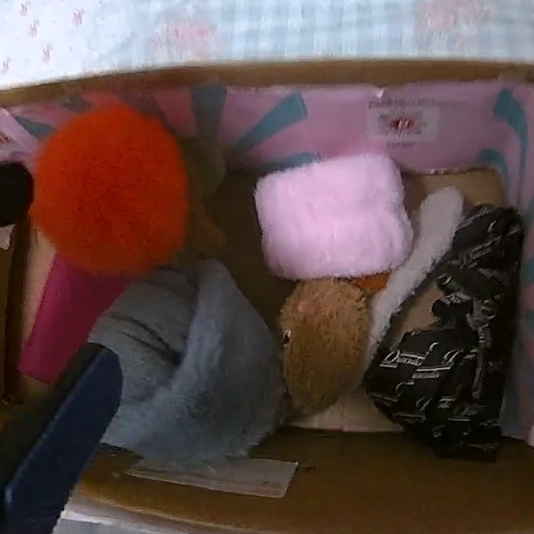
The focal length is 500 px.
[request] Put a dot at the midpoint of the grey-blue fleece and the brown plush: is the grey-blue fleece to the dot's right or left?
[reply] Left.
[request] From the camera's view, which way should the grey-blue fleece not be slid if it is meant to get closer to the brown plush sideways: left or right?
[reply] Left.
